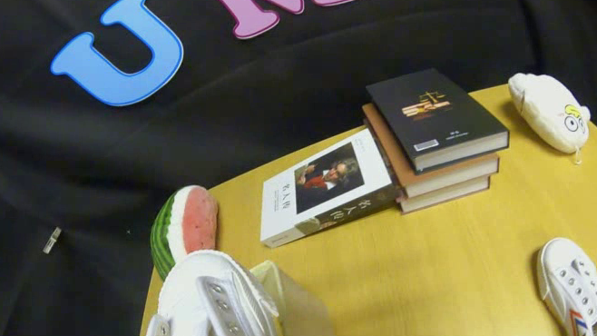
**Need depth of the storage box at (x=309, y=323) from the camera. In millimetres, please. Leave out the unit.**
301

**Need depth of the white book at (x=323, y=191) from the camera. In millimetres, please. Leave out the unit.**
519

**Need depth of the wooden table at (x=455, y=307) from the camera. In millimetres, please. Leave out the unit.**
323

**Need depth of the watermelon-slice toy at (x=184, y=227) from the camera. In millimetres, please. Leave out the unit.**
547

**Need depth of pixel (x=337, y=145) from the camera. In millimetres, please. Leave out the unit.**
590

**Need depth of pixel (x=83, y=249) from the camera. In millimetres, please. Leave out the unit.**
813

